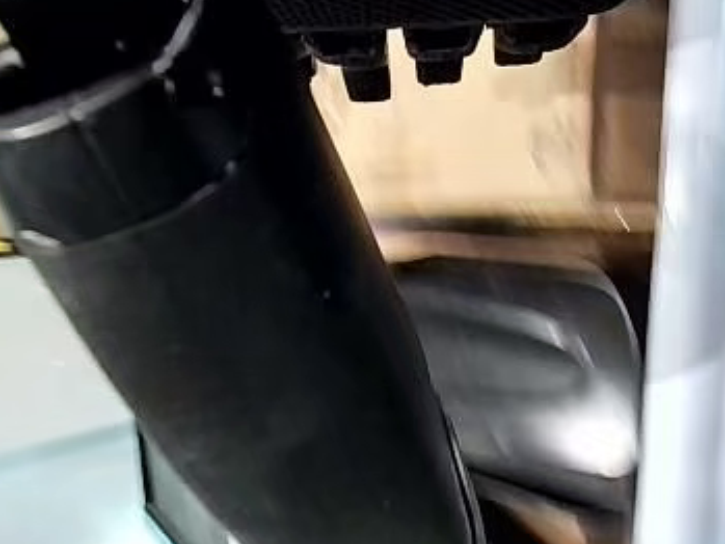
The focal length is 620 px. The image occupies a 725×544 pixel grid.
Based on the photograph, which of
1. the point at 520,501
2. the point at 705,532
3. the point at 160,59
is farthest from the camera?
the point at 520,501

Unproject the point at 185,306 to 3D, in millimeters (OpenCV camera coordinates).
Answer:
(-19, 3, 68)

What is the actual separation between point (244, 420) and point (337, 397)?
0.45 inches

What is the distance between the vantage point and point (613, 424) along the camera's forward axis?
325 millimetres

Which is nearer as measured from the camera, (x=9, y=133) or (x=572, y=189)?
(x=9, y=133)

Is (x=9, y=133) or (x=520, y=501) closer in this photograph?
(x=9, y=133)

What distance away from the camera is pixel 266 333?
0.071 meters

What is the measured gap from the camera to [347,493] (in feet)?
0.272

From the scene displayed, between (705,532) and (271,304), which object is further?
(705,532)

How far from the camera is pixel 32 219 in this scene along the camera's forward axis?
0.063 metres

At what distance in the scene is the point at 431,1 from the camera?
0.074 meters

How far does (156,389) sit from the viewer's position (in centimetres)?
7.5

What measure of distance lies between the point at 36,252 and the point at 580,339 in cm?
30.6

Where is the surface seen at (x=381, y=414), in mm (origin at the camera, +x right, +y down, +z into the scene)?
(2, 18, 80)

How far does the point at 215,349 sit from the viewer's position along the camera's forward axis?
0.233 ft

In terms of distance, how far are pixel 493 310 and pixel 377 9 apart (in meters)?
0.304

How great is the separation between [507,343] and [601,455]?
7.6 cm

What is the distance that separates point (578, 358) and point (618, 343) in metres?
0.022

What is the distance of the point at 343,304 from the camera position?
2.87 inches

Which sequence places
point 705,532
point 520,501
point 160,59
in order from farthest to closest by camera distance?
point 520,501 > point 705,532 > point 160,59

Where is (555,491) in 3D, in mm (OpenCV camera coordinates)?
(115, 129, 378)

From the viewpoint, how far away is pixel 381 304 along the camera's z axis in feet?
0.254
